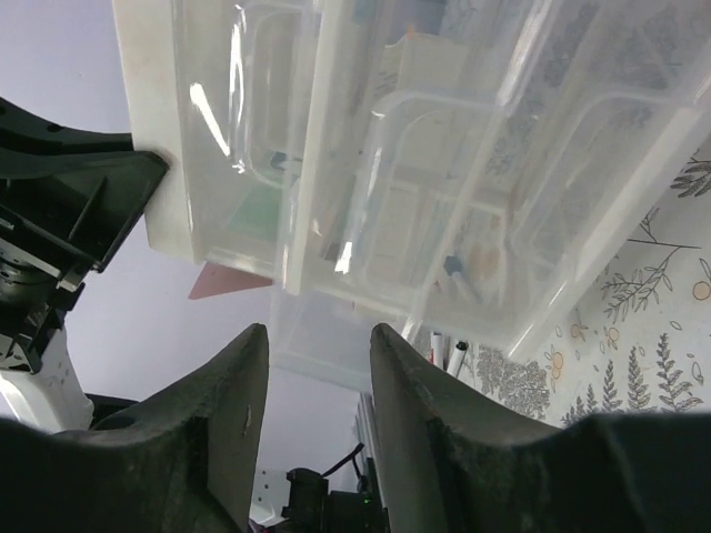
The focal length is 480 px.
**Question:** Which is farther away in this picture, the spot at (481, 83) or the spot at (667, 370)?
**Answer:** The spot at (667, 370)

